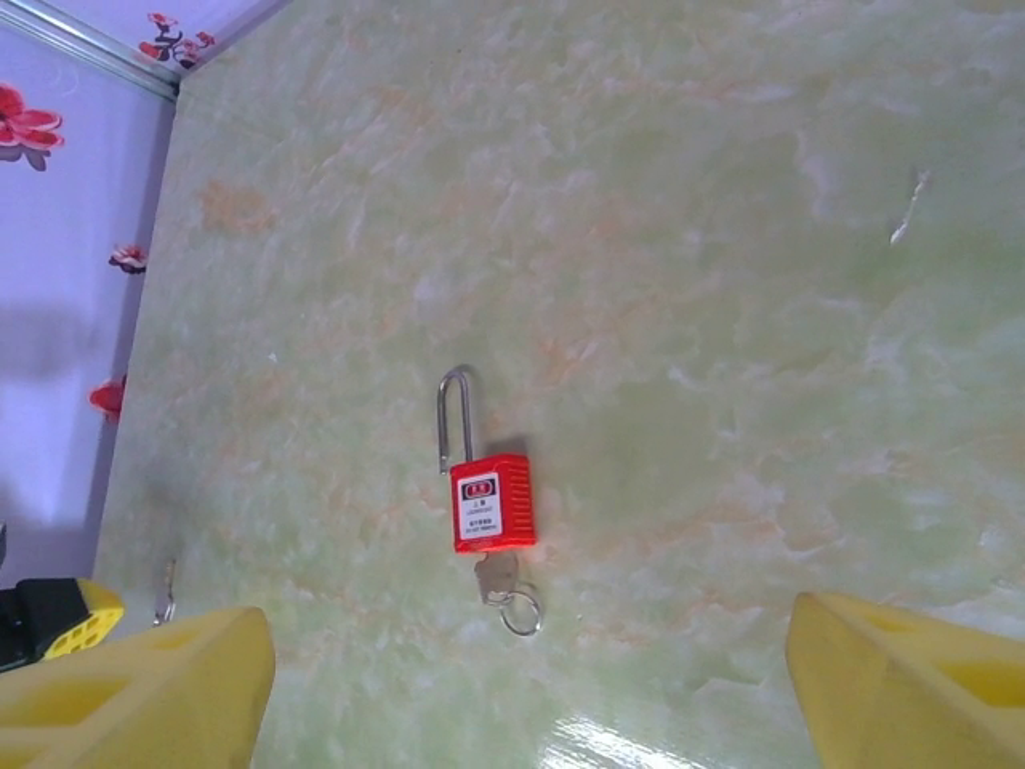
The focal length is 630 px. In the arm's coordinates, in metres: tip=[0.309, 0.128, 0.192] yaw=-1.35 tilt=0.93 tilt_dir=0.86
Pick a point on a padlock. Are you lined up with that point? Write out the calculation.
Padlock: at (492, 502)
Where the gripper would land if lowered vertically: (834, 581)
Gap right in the picture ≈ -0.144 m
Gap up in the picture ≈ 0.038 m
Picture right, in the arm's axes = (cos(yaw), sin(yaw)) = (cos(-1.35), sin(-1.35)) = (0.219, -0.976)
Picture up, in the arm's axes = (-sin(yaw), cos(yaw)) = (0.976, 0.219)
Move = gap right × picture right + gap up × picture up = -0.144 × (0.219, -0.976) + 0.038 × (0.976, 0.219) = (0.006, 0.149) m
Goal = tip + move = (0.309, 0.128) + (0.006, 0.149) = (0.315, 0.277) m
Length of the move = √(0.006² + 0.149²) = 0.149 m
Lined up (within 0.02 m)? 0.149 ≥ 0.02, so no
